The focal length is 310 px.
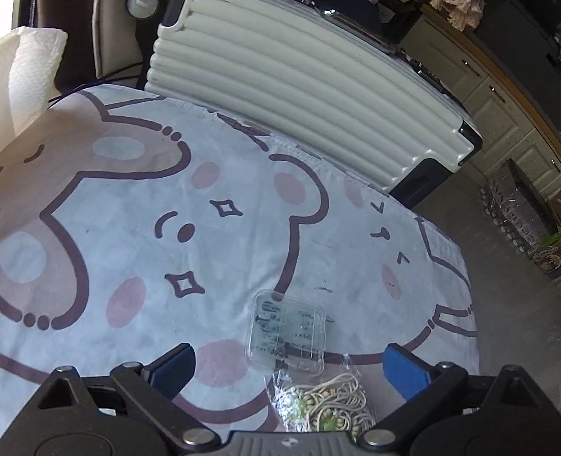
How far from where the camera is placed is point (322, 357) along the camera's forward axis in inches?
10.03

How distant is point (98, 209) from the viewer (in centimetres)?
26.0

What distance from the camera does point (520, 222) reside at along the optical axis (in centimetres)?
104.1

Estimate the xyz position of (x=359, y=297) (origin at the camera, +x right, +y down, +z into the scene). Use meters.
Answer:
(0.088, 0.076, 0.325)

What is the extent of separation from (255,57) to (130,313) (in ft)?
1.055

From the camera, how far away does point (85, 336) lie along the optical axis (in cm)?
19.2

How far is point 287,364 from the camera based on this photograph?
0.240m

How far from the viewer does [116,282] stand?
0.230 meters

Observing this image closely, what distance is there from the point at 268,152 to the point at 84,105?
269 millimetres

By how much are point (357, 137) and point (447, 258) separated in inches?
9.63

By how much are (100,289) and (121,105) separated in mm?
261

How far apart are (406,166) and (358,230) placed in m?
0.136

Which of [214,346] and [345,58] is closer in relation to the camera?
[214,346]

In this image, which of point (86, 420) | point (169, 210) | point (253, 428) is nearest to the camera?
point (86, 420)

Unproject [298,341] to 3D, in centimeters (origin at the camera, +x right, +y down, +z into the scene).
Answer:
(1.6, 10.0, 25.6)

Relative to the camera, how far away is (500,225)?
43.49 inches

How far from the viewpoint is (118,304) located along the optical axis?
0.721 feet

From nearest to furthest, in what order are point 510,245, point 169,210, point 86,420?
point 86,420, point 169,210, point 510,245

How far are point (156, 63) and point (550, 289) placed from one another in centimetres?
192.2

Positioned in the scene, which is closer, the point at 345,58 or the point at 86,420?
the point at 86,420

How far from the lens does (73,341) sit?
0.186m

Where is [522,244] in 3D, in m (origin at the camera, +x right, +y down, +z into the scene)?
(1.139, 0.025, 1.109)

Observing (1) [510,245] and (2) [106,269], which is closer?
(2) [106,269]
